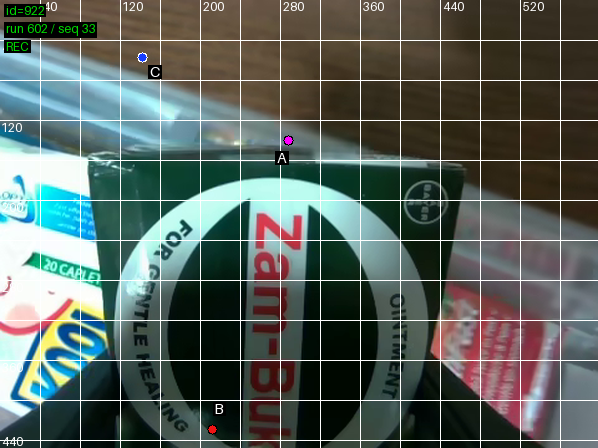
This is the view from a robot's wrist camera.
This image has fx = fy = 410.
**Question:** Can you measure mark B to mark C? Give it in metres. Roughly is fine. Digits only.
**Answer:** 0.19

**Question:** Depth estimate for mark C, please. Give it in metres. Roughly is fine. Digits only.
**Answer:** 0.20

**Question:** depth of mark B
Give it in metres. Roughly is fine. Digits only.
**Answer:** 0.07

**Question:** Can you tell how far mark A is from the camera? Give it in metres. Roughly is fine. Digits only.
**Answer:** 0.20

